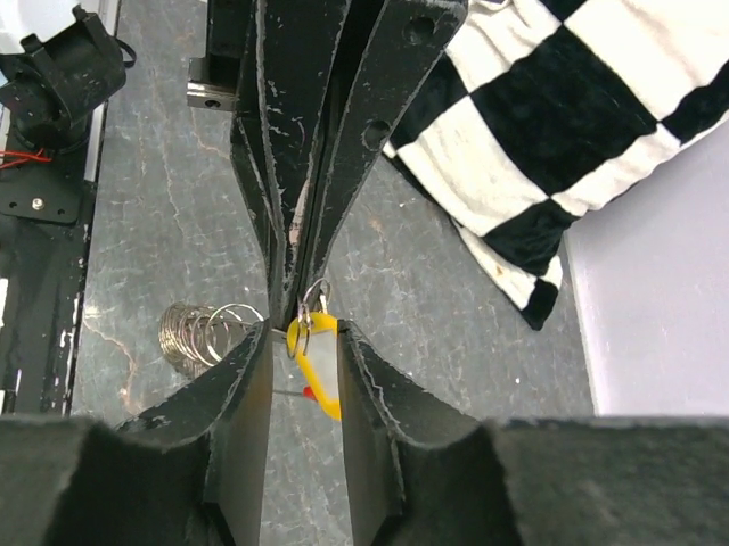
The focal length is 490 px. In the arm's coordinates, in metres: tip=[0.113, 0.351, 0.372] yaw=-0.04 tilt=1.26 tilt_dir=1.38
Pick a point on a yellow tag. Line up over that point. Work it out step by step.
Yellow tag: at (313, 353)
Going straight down, the gripper lands at: (140, 407)
Error right in the picture ≈ 0.016 m
Error up in the picture ≈ -0.001 m
Picture right, in the arm's axes = (cos(yaw), sin(yaw)) = (cos(-0.04), sin(-0.04)) = (0.999, -0.040)
Picture up, in the arm's axes = (-sin(yaw), cos(yaw)) = (0.040, 0.999)
Move = error right × picture right + error up × picture up = 0.016 × (0.999, -0.040) + (-0.001) × (0.040, 0.999) = (0.016, -0.002) m
Target = tip + move = (0.113, 0.351) + (0.016, -0.002) = (0.129, 0.349) m
Length of the move = √(0.016² + (-0.002)²) = 0.016 m
Lined up to begin with (within 0.02 m)? 0.016 < 0.02, so yes
